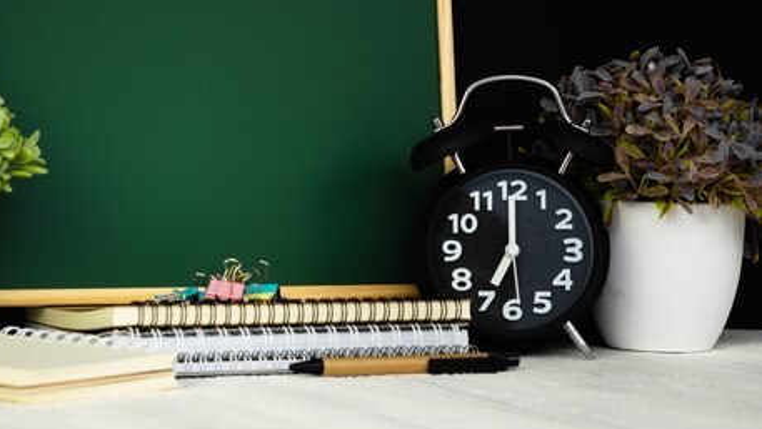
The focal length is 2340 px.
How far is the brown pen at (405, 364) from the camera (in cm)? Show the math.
Edge pixels: (289, 367), (519, 362)
Real span across the line of sight: about 13.0 cm
Apparent span = sqrt((519 - 289)^2 + (367 - 362)^2) = 230 px
Depth = focal length * real span / apparent span = 2340 * 13.0 / 230 = 132.3 cm
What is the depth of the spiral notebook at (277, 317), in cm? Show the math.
Edge pixels: (28, 320), (471, 309)
Real span across the line of sight: about 25.3 cm
Apparent span = sqrt((471 - 28)^2 + (320 - 309)^2) = 443 px
Depth = focal length * real span / apparent span = 2340 * 25.3 / 443 = 133.6 cm
